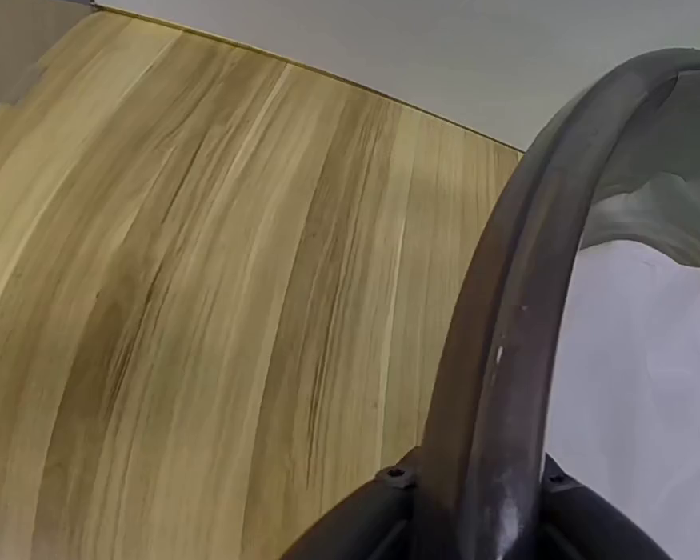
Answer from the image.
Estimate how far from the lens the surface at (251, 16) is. 45.6 cm or so.
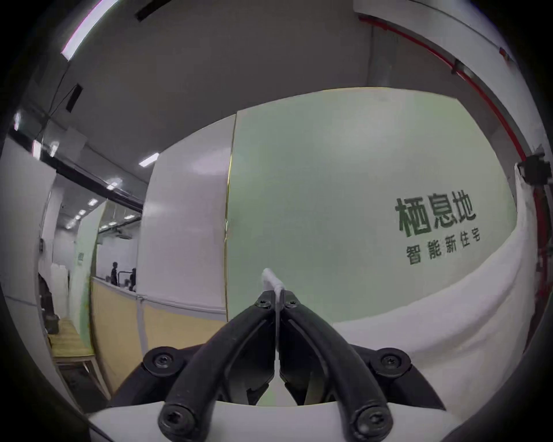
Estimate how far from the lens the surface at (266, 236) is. 37.7 cm or so.
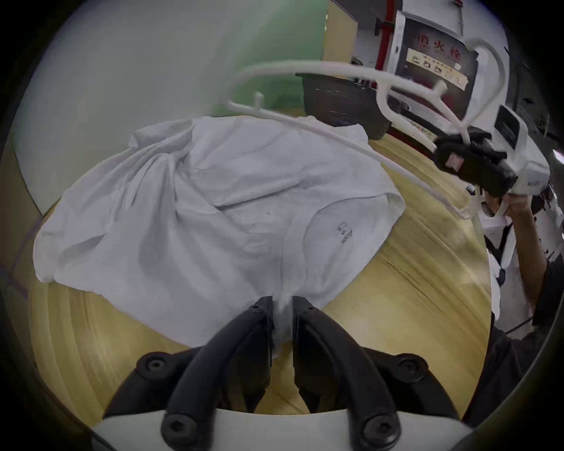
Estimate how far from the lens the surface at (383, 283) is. 13.6 cm or so.
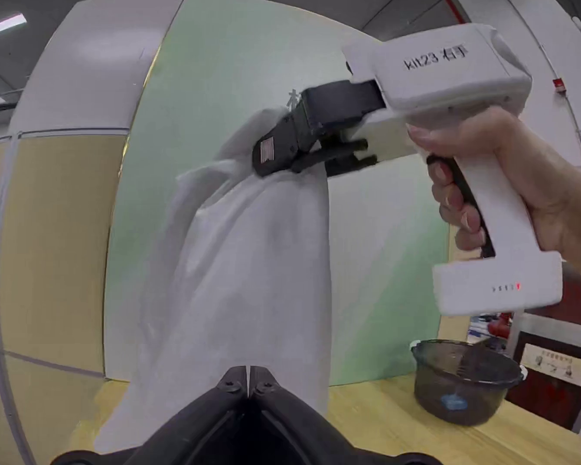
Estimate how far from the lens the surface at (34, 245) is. 39.7 cm or so.
